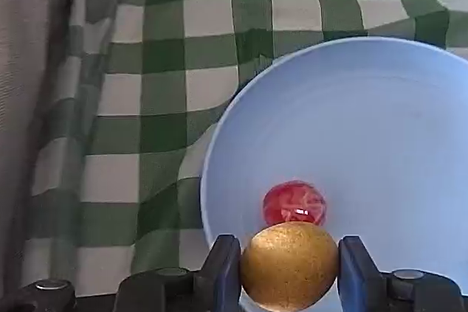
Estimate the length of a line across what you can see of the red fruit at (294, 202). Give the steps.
Physical span ≈ 3.2 cm
Endpoints: (261, 204), (325, 202)
Span in pixels = sqrt((325 - 261)^2 + (204 - 202)^2) = 64 px
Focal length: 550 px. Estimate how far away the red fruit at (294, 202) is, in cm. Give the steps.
Distance = focal length * physical span / span in pixels = 550 * 3.2 / 64 = 27.5 cm
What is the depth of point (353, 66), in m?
0.329
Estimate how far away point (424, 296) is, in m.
0.094
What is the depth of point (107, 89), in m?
0.328
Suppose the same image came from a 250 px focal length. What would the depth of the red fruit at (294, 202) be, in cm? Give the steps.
Distance = focal length * physical span / span in pixels = 250 * 3.2 / 64 = 12.5 cm
